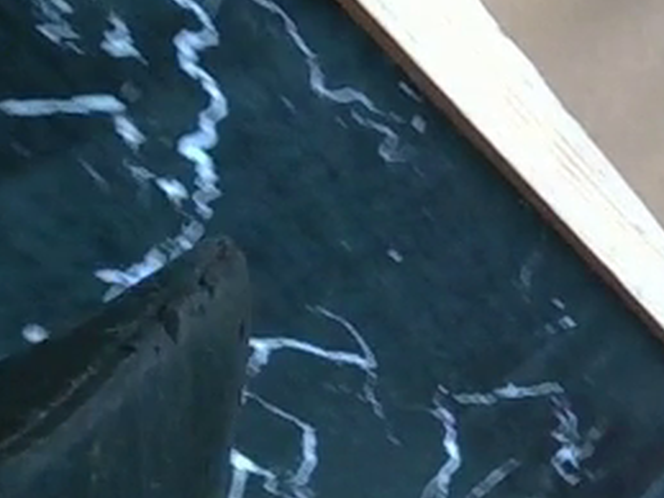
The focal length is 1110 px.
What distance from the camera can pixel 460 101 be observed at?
0.194 metres

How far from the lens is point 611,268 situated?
246mm

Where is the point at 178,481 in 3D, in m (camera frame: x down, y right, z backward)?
(0.024, -0.015, -0.121)

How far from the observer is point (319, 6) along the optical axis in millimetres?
181

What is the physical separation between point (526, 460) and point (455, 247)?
0.087 m

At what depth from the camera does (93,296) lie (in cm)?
19.0

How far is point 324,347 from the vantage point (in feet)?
0.744

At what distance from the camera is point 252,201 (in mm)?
197

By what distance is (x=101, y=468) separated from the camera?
0.098m

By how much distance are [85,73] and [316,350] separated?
0.269 ft

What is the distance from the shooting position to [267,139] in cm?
19.1

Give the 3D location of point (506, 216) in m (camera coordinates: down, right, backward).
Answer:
(-0.007, 0.038, -0.236)

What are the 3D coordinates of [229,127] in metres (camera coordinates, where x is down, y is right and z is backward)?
(-0.020, -0.016, -0.185)

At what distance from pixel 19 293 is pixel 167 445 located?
0.073m

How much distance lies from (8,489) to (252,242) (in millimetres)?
122

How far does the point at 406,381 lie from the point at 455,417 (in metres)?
0.024

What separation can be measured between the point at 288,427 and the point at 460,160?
0.065 m

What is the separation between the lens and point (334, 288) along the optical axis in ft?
0.719
